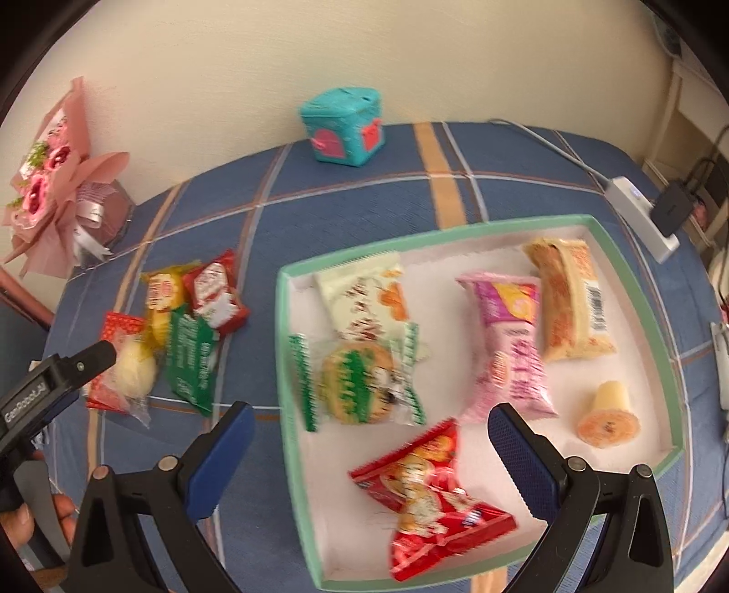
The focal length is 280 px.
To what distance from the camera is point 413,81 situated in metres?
0.286

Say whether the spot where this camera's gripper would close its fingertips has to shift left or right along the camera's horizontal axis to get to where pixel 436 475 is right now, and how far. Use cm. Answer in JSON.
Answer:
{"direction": "right", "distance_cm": 3.6}

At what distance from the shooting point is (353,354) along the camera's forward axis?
164 millimetres

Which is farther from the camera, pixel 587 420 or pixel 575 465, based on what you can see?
pixel 587 420

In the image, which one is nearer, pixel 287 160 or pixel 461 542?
pixel 461 542

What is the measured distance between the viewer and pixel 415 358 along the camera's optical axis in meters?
0.189

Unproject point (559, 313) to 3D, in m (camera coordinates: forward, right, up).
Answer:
(0.163, 0.132, 0.005)

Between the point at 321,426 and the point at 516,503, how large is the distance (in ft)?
0.485

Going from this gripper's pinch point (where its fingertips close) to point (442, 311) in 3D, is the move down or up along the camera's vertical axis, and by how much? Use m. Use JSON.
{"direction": "up", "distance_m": 0.044}

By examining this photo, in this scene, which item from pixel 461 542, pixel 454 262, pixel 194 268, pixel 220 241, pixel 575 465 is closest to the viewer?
pixel 575 465

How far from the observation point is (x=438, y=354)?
7.62 inches

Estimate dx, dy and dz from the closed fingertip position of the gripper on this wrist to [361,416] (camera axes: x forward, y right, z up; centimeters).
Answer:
(3.4, -0.6, -2.1)

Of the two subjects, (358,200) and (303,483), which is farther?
(358,200)

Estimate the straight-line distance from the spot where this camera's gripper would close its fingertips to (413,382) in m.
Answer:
0.066

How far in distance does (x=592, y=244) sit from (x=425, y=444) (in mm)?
243

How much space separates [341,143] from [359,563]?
15.65 inches

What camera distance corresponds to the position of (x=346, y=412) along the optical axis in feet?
0.540

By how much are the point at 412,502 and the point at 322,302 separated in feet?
0.526

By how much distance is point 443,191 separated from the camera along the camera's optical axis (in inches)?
10.17

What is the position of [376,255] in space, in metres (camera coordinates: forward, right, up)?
(0.215, 0.005, 0.051)

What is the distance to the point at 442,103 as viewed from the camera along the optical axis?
31.4cm

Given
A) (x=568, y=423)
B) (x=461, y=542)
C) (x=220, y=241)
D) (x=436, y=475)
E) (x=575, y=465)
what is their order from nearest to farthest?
1. (x=575, y=465)
2. (x=461, y=542)
3. (x=436, y=475)
4. (x=568, y=423)
5. (x=220, y=241)

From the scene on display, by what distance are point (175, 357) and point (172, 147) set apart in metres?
0.408

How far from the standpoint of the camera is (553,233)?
20.8 centimetres

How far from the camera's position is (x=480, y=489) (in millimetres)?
150

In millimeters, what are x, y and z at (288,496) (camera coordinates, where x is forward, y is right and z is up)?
(167, -57, -125)

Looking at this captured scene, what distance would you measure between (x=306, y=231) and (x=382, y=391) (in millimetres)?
179
